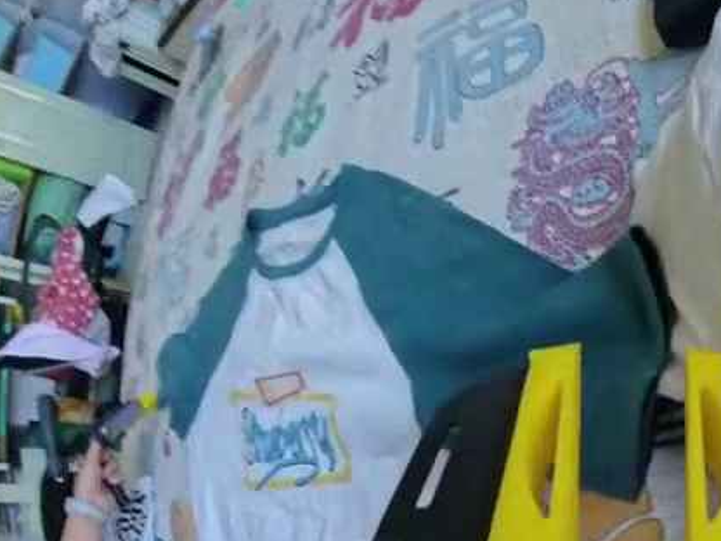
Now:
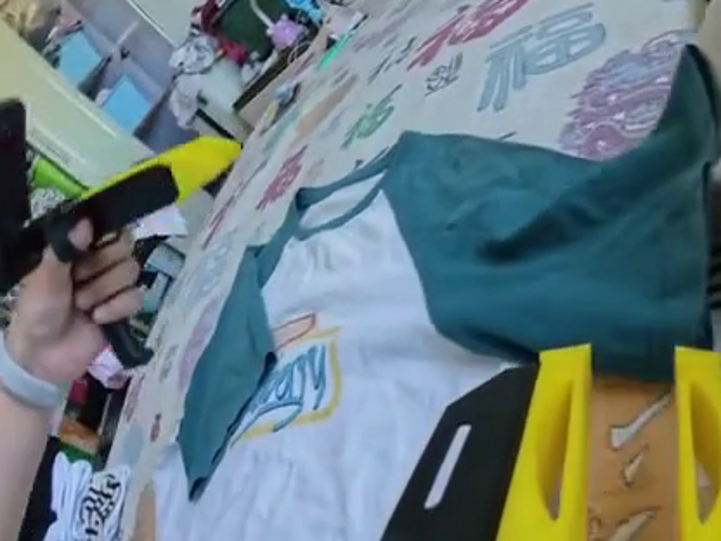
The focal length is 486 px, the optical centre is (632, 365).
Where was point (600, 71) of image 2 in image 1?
[541, 110]
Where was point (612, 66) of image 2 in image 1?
[554, 104]
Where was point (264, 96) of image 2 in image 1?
[186, 32]
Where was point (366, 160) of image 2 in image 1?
[308, 183]
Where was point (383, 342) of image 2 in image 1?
[377, 423]
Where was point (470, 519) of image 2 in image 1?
on the gripper
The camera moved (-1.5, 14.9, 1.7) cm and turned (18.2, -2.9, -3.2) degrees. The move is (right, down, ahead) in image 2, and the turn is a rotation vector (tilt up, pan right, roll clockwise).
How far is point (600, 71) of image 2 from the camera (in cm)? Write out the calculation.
In image 1: (541, 110)
Lens distortion: too large to triangulate
Depth by eye ~ 32.9 cm
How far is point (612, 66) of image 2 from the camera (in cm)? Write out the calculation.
In image 1: (554, 104)
Lens distortion: too large to triangulate
Depth by eye ~ 32.7 cm
